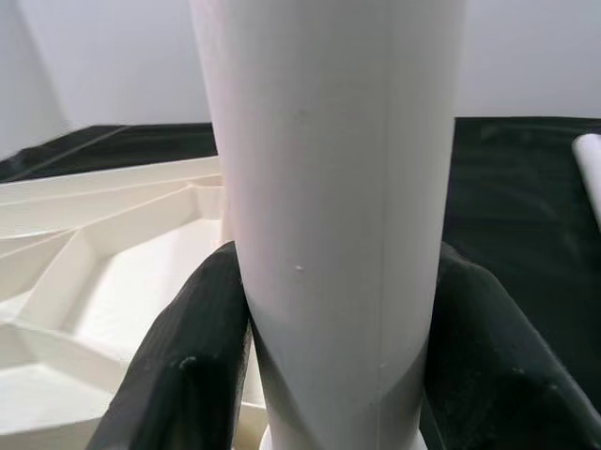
Q: Determine whether pixel (475, 295) is located at a distance greater than 5 centimeters from the camera. Yes or no?
A: Yes
Q: Give the depth of pixel (169, 317) relative to the camera. (Unit: centimeters)
A: 6.3
Q: How far does pixel (297, 380) lie from the point of view of this shot? (Unit: centimeters)
A: 6.8
Q: Could you check if pixel (496, 318) is closer to the camera than 4 centimeters? Yes or no?
A: No
Q: What's the depth of pixel (146, 352) in this frame? (Unit: centimeters)
A: 6.0
Q: What is the distance between the camera and pixel (256, 198)? (Unit: centimeters)
A: 5.7
